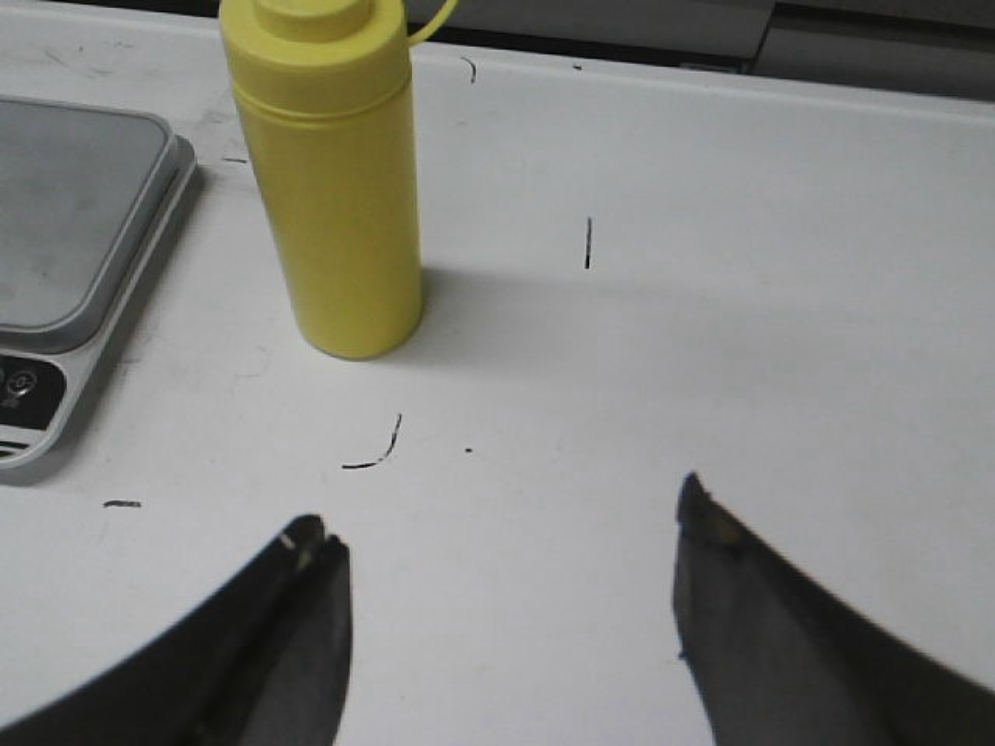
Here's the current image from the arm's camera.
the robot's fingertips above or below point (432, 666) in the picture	Above
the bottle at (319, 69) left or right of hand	Left
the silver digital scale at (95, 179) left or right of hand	Left
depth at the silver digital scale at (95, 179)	0.380 m
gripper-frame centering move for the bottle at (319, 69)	0.059 m to the left and 0.070 m up
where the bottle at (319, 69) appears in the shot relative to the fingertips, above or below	Above
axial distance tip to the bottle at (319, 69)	0.162 m
